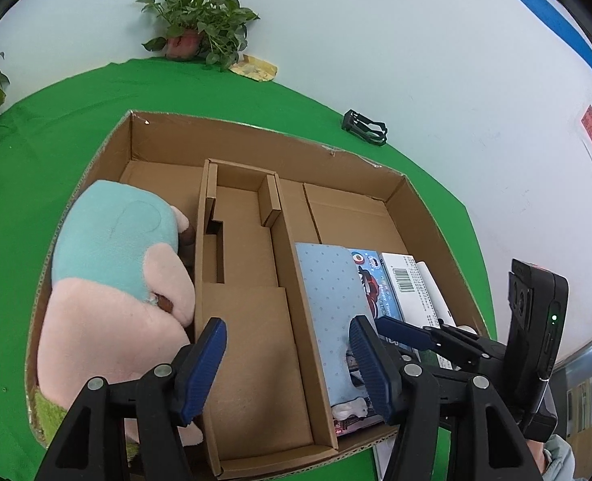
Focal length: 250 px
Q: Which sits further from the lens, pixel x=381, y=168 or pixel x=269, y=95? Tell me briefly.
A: Pixel x=269, y=95 is the farther one.
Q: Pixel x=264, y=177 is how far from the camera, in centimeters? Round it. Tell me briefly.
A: I'd estimate 25 cm.
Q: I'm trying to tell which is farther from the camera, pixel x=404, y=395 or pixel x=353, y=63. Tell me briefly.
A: That would be pixel x=353, y=63.
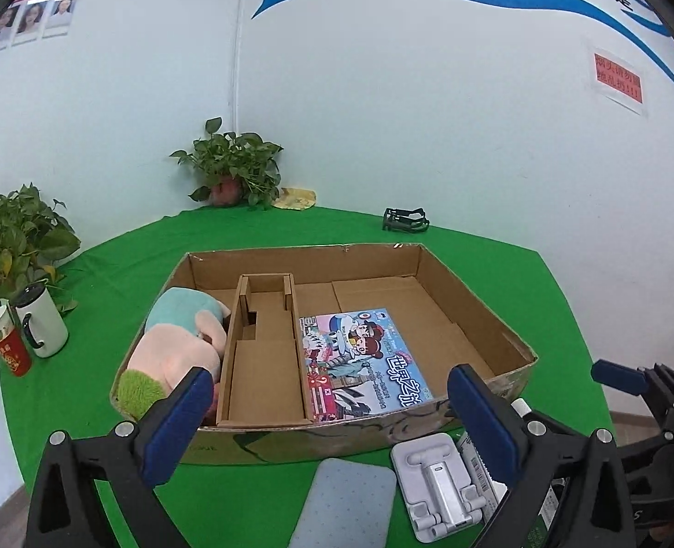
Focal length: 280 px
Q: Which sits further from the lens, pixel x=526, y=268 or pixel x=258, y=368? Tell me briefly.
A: Pixel x=526, y=268 is the farther one.
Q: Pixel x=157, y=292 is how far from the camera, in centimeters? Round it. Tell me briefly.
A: I'd estimate 48 cm.
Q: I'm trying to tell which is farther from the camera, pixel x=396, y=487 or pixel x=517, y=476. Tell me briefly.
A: That would be pixel x=396, y=487.
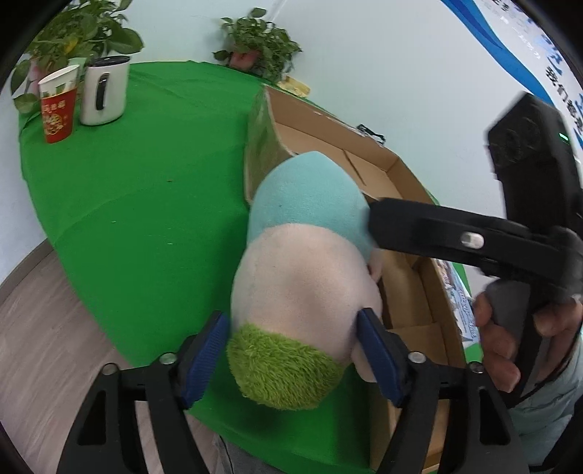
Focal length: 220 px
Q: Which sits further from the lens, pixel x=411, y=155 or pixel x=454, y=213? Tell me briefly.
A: Pixel x=411, y=155 is the farther one.
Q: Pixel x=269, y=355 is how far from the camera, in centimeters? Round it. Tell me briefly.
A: I'd estimate 10 cm.
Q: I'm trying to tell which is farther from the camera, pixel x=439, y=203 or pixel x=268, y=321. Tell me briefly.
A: That would be pixel x=439, y=203.
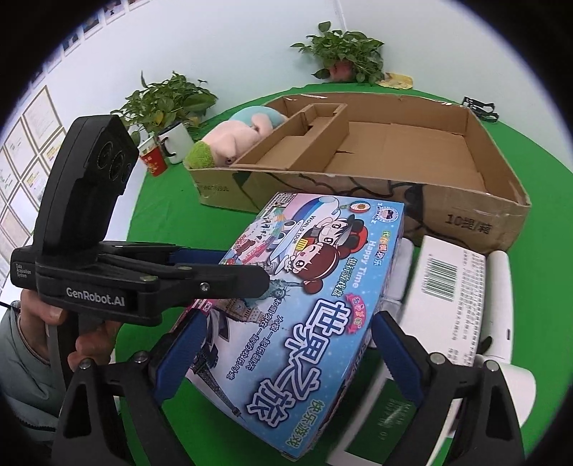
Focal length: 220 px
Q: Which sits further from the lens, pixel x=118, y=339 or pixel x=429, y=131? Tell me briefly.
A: Pixel x=429, y=131 is the farther one.
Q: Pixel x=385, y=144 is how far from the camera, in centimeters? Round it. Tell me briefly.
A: I'd estimate 32 cm.
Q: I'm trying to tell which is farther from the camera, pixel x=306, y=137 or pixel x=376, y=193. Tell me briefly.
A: That would be pixel x=306, y=137.
